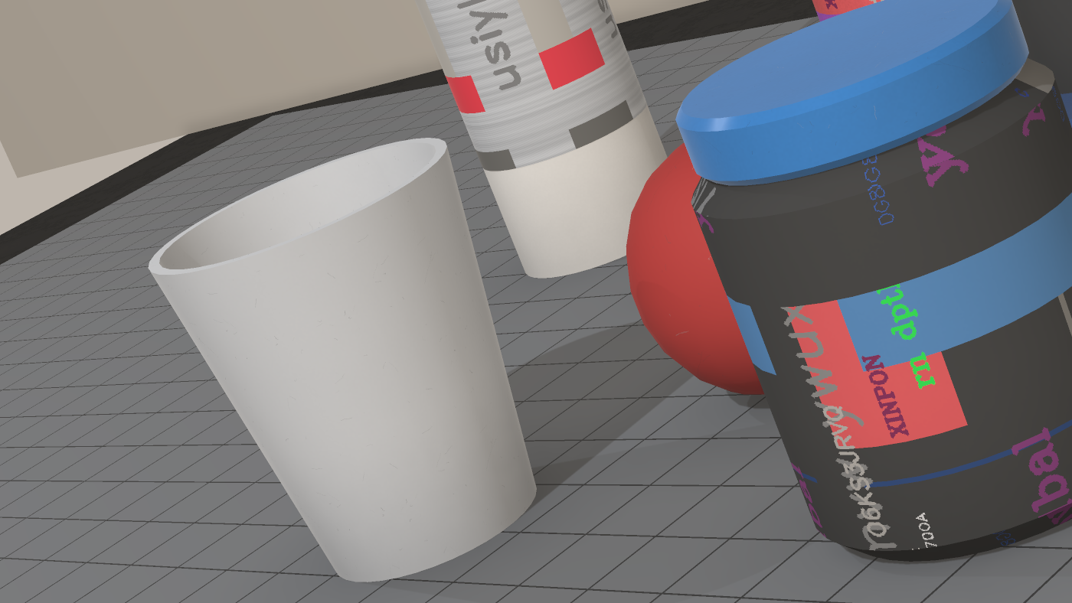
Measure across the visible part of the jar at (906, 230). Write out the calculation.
Physical size ~ 12.1 cm
Endpoints: (827, 19), (1022, 539)
Size in the image = sqrt((1022 - 827)**2 + (539 - 19)**2) = 555 px
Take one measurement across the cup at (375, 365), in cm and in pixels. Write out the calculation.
Physical size ~ 6.7 cm
Endpoints: (242, 419), (491, 319)
Size in the image = sqrt((491 - 242)**2 + (419 - 319)**2) = 268 px
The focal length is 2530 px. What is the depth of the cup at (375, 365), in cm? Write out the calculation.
Depth = focal length * physical size / size in the image = 2530 * 6.7 / 268 = 63.2 cm
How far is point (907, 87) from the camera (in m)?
0.491
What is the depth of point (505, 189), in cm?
84.7
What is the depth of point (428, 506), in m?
0.629
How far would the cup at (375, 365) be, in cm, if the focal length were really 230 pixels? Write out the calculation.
Depth = focal length * physical size / size in the image = 230 * 6.7 / 268 = 5.8 cm
